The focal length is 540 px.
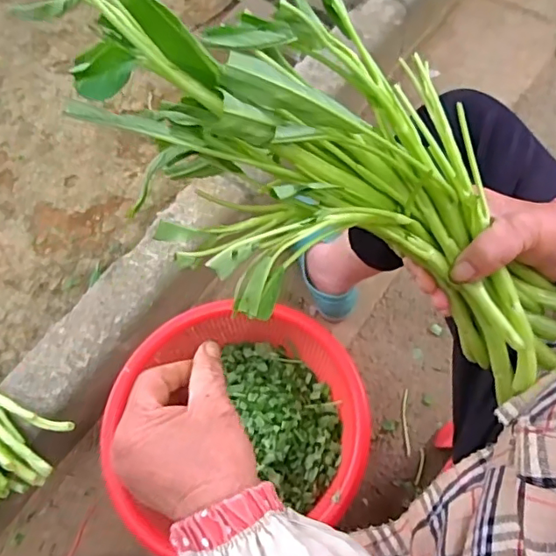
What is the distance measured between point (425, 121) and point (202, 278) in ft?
1.80

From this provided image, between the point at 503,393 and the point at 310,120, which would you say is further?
the point at 503,393

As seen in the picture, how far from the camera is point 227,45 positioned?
0.919 feet

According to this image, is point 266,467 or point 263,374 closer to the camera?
point 266,467

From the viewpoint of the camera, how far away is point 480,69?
1.18 m

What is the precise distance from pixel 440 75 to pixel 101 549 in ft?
3.66

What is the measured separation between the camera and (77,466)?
0.83m

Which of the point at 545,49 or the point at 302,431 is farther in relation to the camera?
the point at 545,49

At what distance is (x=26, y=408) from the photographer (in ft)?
2.39

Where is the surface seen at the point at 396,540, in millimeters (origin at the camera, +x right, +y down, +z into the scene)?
(87, 192, 392)

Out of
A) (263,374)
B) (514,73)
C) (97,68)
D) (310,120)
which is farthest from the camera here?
(514,73)

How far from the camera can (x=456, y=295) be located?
1.180 ft

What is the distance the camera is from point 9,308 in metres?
0.89

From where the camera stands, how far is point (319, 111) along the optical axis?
280 millimetres

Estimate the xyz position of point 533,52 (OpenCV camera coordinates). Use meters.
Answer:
(0.573, -0.506, 1.187)

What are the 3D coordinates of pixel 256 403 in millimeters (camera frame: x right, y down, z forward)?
(-31, 180, 777)

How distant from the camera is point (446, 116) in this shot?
34.0 centimetres

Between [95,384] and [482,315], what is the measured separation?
600mm

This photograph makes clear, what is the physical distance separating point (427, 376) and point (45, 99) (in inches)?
35.95

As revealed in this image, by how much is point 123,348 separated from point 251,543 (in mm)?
571

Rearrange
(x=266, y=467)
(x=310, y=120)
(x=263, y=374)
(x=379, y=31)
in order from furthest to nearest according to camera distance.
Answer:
(x=379, y=31)
(x=263, y=374)
(x=266, y=467)
(x=310, y=120)

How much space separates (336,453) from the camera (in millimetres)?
750

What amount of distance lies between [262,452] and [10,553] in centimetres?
38.8
